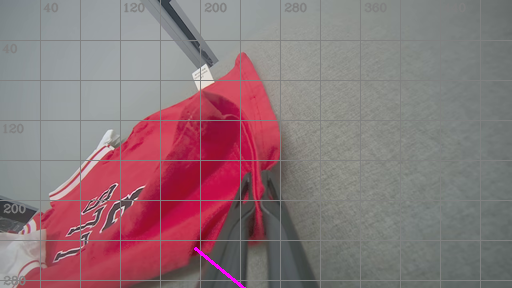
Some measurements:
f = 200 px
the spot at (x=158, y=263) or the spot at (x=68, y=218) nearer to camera the spot at (x=158, y=263)
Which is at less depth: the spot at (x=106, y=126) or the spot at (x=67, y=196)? the spot at (x=67, y=196)
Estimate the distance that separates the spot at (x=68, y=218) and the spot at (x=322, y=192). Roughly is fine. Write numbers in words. thirty-three centimetres
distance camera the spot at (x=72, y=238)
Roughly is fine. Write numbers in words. twenty-two centimetres
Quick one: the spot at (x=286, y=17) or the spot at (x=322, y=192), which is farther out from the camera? the spot at (x=286, y=17)
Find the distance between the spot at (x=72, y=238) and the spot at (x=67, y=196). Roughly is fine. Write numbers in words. twelve centimetres
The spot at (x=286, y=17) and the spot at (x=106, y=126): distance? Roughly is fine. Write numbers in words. seventy-two centimetres
